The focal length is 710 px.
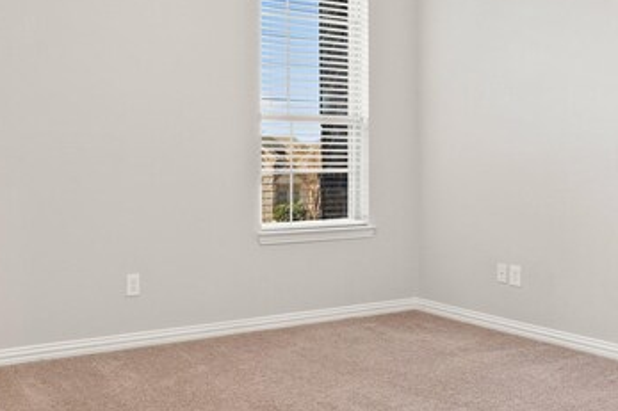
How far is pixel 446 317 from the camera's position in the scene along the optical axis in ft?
15.9

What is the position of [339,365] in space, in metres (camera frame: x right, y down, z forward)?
(0.14, 0.80, 3.64)

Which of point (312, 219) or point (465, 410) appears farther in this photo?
point (312, 219)

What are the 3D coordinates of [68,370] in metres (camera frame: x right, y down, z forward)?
(-1.17, 0.81, 3.36)

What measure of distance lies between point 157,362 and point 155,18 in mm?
1872

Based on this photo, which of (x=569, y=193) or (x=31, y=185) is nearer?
(x=31, y=185)

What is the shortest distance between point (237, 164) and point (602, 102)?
2009 millimetres

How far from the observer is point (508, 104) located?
450 centimetres

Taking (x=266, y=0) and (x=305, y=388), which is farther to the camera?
(x=266, y=0)

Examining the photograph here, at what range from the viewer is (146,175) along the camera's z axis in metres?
3.85

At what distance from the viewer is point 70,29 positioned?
3.54m

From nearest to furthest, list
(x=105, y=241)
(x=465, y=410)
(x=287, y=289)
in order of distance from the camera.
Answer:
(x=465, y=410) → (x=105, y=241) → (x=287, y=289)

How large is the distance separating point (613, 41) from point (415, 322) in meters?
1.99

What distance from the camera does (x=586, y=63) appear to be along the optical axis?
13.4 feet

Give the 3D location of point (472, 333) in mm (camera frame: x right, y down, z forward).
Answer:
(953, 755, 4427)

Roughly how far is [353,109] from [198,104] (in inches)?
48.4

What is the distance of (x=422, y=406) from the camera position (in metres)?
3.08

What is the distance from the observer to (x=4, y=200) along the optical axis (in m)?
3.39

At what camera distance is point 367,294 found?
4870 millimetres

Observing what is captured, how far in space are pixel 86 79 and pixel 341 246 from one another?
2.00m

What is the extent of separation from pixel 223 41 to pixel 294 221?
4.09 feet

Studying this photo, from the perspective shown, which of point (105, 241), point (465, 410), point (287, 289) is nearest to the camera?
point (465, 410)

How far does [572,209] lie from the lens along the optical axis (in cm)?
417
